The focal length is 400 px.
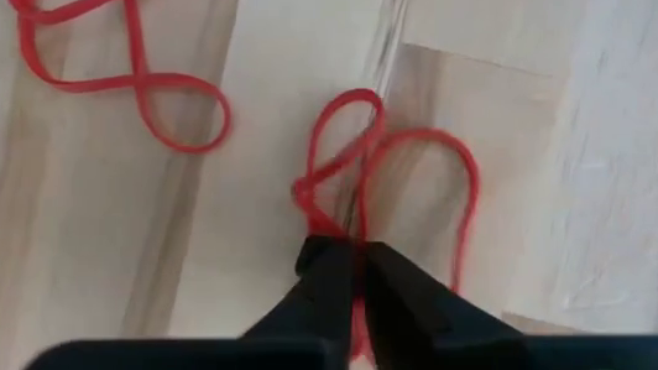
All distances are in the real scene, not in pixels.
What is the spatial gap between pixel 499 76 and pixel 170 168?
0.245 feet

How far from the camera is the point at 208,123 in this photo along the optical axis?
0.09m

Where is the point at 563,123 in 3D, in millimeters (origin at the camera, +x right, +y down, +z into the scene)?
(50, -13, 85)

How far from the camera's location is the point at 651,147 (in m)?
0.09

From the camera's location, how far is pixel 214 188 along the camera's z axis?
90 mm

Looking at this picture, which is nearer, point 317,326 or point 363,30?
point 317,326

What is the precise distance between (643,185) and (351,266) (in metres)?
0.07

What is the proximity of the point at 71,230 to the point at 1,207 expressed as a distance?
0.02 m

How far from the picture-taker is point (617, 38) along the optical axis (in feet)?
0.27

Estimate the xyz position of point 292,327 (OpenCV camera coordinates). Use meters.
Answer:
(-0.006, 0.022, 0.061)

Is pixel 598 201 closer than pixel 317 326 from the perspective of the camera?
No

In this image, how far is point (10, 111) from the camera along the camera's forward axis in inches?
3.67

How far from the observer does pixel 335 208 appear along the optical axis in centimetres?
8.9

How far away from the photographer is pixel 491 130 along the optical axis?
0.09 meters

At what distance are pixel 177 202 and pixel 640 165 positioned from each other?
10.1 centimetres

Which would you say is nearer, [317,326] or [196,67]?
[317,326]

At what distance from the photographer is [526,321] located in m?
0.09
